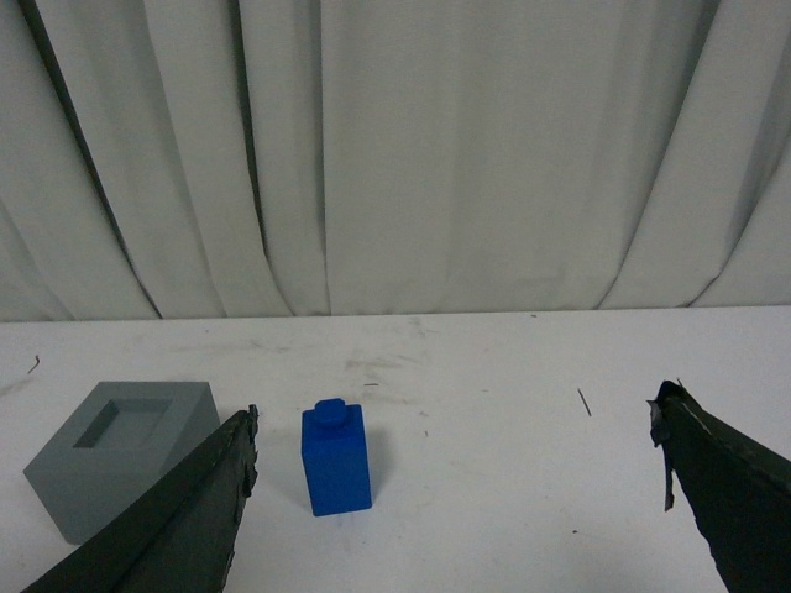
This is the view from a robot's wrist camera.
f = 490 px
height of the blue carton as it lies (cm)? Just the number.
8.7
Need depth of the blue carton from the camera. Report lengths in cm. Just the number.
33.8
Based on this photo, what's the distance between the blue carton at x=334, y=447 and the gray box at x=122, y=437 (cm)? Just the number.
15.8
